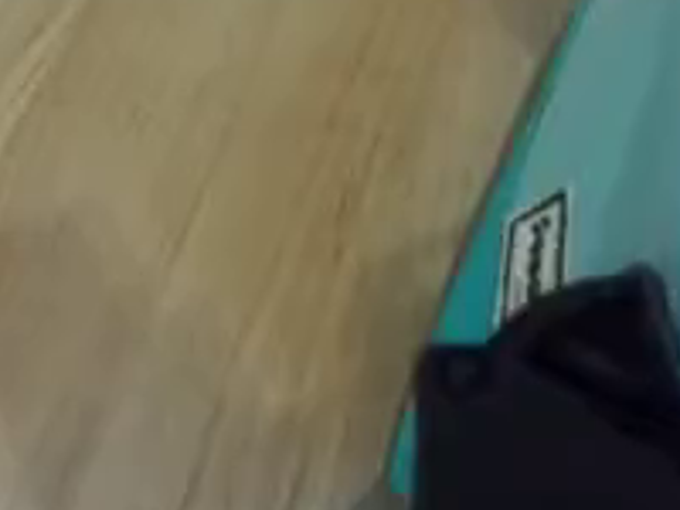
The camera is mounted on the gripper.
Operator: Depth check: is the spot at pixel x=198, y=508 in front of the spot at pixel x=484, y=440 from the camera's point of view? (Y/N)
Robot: N
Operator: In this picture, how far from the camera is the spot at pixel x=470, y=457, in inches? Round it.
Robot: The camera is 6 in from the spot at pixel x=470, y=457.
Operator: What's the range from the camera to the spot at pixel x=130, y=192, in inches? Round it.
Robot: Looks like 11 in.
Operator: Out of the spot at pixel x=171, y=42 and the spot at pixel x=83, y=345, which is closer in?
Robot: The closer one is the spot at pixel x=83, y=345.
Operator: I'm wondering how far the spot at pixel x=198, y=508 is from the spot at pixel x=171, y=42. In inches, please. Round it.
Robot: Around 5 in.
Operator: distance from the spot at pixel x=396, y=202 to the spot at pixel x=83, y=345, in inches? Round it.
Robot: Straight line: 3 in.
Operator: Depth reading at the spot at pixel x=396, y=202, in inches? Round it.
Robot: I'd say 12 in.
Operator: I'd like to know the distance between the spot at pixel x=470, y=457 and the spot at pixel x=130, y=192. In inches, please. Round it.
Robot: About 6 in.
